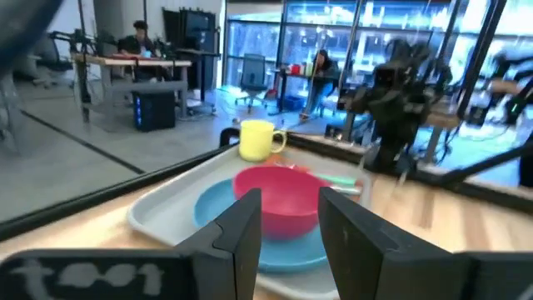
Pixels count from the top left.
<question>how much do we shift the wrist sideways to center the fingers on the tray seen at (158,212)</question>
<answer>0.197 m to the left</answer>
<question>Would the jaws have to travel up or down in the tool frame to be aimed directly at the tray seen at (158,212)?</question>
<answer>down</answer>
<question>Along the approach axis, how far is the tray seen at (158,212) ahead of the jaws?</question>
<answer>0.297 m</answer>
